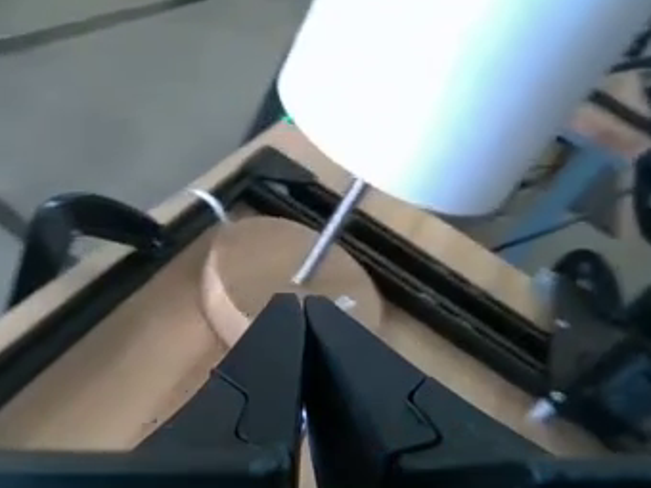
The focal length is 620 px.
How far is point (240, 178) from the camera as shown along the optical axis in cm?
54.8

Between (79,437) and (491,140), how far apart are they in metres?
0.269

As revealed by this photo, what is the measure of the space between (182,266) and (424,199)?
20.8 centimetres

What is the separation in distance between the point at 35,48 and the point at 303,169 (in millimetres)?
1862

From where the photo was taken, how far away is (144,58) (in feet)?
7.669

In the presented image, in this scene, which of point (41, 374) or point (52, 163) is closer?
point (41, 374)

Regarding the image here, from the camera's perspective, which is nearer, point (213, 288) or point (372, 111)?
point (372, 111)

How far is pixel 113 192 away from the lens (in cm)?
169.2

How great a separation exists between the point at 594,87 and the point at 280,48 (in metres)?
2.805

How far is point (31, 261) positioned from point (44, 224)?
0.095 ft

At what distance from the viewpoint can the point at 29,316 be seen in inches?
13.80

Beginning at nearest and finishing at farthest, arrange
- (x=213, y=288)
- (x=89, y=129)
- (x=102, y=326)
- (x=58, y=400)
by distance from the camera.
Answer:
(x=58, y=400), (x=102, y=326), (x=213, y=288), (x=89, y=129)

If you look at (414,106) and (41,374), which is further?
(41,374)

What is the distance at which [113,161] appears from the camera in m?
1.793

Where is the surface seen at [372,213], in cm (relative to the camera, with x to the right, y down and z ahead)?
(4.4, -3.1, 62.6)

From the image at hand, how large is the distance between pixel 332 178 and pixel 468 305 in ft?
0.585

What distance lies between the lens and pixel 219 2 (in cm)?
309.4

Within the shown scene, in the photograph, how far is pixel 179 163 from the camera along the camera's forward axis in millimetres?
1930

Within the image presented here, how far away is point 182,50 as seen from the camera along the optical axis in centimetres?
252.5

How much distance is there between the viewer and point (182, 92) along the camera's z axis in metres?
2.269

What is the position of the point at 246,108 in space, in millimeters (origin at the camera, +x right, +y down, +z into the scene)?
(-315, -532, 2391)

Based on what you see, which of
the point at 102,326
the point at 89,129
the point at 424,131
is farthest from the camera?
the point at 89,129

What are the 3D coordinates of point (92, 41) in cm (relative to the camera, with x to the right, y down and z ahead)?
(-88.9, -77.6, 225.5)
